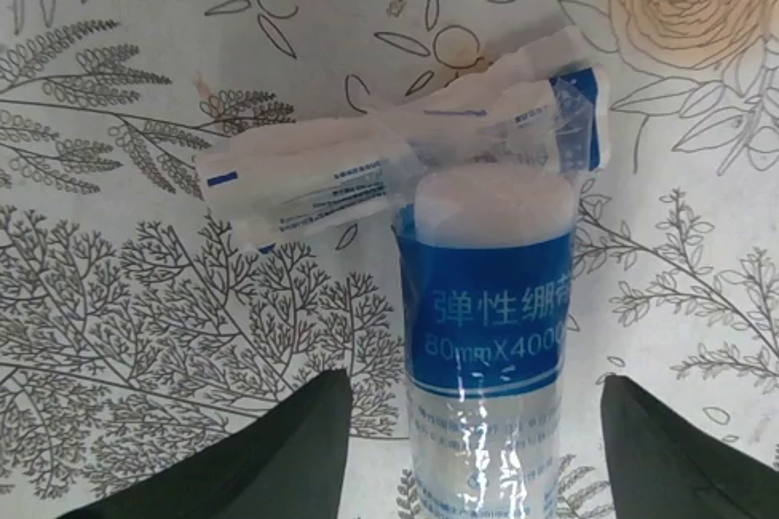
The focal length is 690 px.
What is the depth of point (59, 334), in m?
0.162
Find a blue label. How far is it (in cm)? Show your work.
Position in the image: (487, 294)
Endpoints: (405, 300), (565, 319)
Size in pixels = √((565 - 405)² + (319 - 300)²) = 161 px
Actual size ≈ 3.2 cm
Depth = focal length · actual size / size in pixels = 690 · 3.2 / 161 = 13.7 cm
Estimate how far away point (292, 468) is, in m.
0.104
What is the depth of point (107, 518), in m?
0.073
